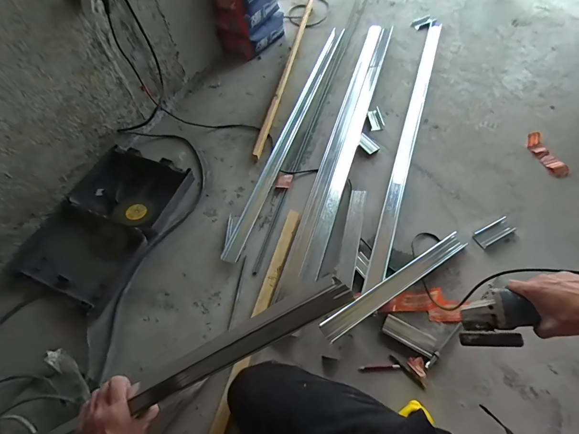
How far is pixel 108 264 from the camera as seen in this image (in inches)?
39.00

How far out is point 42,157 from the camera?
88.3 centimetres

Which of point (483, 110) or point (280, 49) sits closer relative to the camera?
point (483, 110)

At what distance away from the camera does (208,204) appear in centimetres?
100.7

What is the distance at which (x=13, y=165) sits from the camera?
0.826 m

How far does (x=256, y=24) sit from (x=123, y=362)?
1.270 meters

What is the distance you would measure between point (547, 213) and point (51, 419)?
1.448 meters

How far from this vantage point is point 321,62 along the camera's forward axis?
1.343m

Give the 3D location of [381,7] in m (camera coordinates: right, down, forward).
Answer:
(0.437, -0.991, 1.503)

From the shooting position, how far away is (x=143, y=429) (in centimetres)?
47.4

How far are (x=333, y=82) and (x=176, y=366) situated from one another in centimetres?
113.0

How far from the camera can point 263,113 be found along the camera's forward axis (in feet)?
3.879

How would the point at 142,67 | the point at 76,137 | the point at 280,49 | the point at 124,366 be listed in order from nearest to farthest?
the point at 124,366, the point at 76,137, the point at 142,67, the point at 280,49

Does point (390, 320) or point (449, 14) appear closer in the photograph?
point (390, 320)

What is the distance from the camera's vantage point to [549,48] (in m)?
1.298

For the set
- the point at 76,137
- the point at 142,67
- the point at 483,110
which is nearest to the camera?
the point at 76,137

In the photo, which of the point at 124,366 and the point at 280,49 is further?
the point at 280,49

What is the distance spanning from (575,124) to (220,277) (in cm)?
129.9

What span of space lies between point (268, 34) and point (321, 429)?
140.2cm

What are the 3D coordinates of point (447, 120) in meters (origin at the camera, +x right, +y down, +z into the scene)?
(0.574, -0.352, 1.155)

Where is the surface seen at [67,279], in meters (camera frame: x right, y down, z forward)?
(-0.616, 0.173, 0.880)

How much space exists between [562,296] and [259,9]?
1.330m

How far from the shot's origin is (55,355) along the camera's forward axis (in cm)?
76.7
